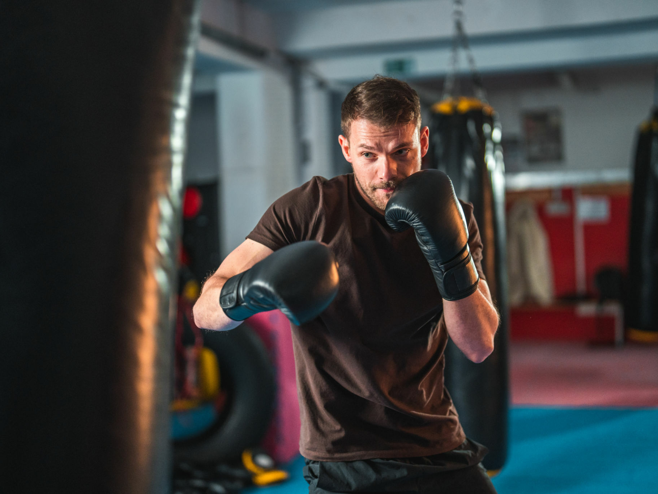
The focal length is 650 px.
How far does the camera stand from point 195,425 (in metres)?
4.85

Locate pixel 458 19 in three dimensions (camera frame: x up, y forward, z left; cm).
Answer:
(120, 341, -68)

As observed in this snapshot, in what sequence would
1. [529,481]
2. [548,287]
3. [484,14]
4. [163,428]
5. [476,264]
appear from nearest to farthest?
[163,428], [476,264], [529,481], [484,14], [548,287]

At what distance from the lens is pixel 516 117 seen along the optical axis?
8749mm

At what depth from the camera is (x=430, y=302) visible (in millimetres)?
1460

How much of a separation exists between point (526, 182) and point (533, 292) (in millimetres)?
1350

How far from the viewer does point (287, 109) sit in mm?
6199

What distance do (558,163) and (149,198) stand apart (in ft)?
27.5

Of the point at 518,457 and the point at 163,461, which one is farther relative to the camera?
the point at 518,457

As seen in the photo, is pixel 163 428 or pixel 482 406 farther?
pixel 482 406

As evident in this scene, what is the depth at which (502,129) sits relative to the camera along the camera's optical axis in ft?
28.7

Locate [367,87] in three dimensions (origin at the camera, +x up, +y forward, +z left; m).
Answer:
(0.34, 1.40, -0.08)

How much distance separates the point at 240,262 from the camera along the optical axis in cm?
142

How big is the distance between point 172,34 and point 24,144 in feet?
0.99

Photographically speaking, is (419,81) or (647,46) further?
(419,81)

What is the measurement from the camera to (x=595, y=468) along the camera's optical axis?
366 centimetres

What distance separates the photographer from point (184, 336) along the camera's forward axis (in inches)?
169

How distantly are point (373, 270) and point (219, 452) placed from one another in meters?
2.66

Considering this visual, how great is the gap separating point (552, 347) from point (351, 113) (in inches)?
278

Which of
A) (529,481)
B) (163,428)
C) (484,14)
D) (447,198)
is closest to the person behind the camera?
(163,428)

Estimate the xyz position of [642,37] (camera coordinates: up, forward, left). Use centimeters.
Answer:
(183, 567, -274)

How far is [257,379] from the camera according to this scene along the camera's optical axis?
3.83m

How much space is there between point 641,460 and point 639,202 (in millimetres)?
2093
